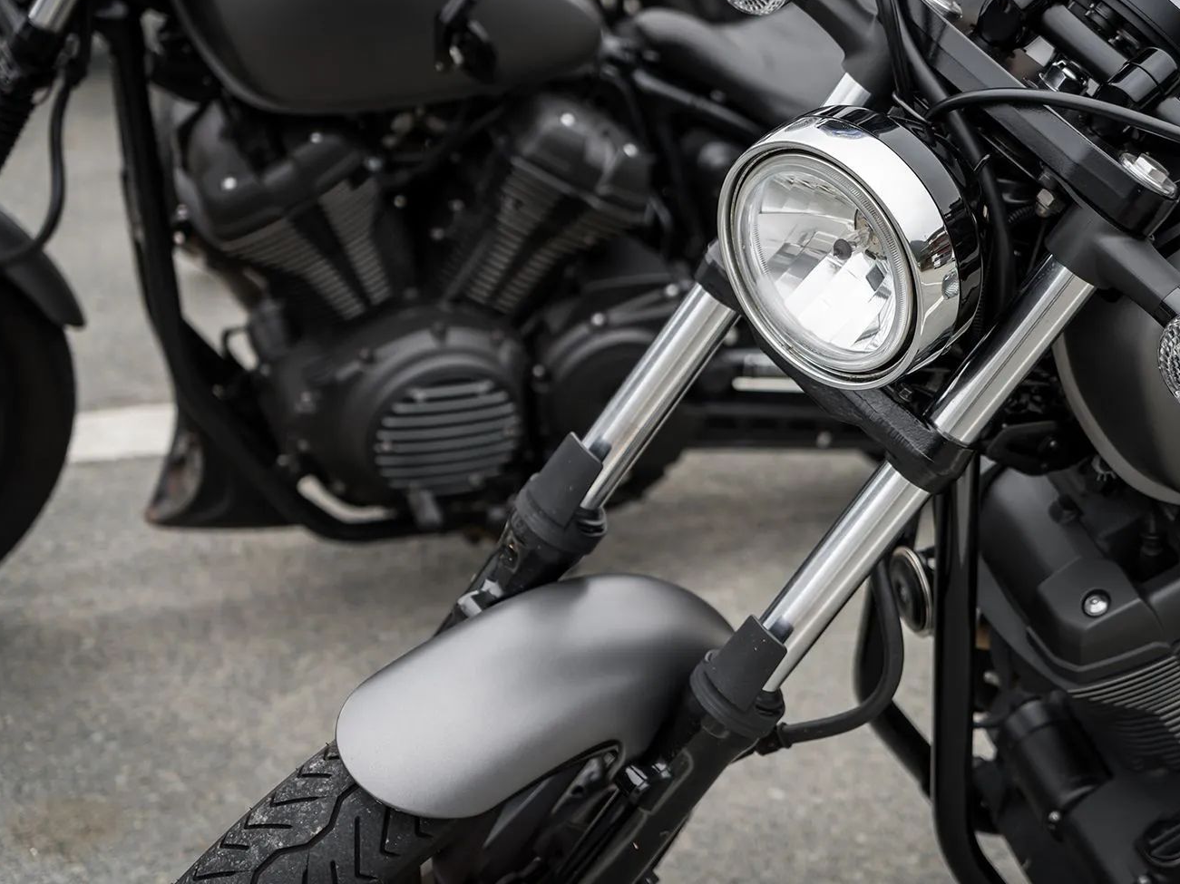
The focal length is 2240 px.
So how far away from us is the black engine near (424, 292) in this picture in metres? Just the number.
2.69

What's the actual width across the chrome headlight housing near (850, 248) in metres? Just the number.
0.19

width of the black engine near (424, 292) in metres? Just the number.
0.55

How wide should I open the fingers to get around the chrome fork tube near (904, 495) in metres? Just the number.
0.04

